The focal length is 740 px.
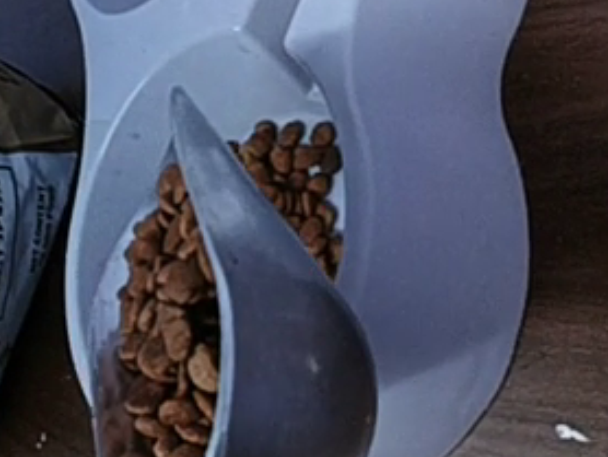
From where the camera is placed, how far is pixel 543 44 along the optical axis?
0.644 ft

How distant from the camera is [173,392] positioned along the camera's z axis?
135 millimetres

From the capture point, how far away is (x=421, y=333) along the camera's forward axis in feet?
0.562

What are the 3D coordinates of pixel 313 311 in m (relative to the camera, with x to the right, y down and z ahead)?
(0.001, 0.012, 0.104)

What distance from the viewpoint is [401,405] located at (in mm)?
177

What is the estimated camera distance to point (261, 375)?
0.309 feet

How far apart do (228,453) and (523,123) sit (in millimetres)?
140

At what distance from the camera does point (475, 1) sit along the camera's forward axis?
192 millimetres

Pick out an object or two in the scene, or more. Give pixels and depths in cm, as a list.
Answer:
- scoop (294, 359): 9.8 cm

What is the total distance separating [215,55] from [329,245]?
69mm

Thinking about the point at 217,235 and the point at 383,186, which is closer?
the point at 217,235

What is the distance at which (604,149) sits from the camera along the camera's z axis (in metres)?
0.180

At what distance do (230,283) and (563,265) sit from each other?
11.5 centimetres

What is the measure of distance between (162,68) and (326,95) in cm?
8.0

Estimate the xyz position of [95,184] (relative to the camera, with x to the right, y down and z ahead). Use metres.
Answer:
(-0.073, -0.015, 0.254)

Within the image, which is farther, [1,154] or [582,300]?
[1,154]

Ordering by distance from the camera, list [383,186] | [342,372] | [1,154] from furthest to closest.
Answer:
[1,154]
[383,186]
[342,372]

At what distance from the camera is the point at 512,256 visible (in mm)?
186
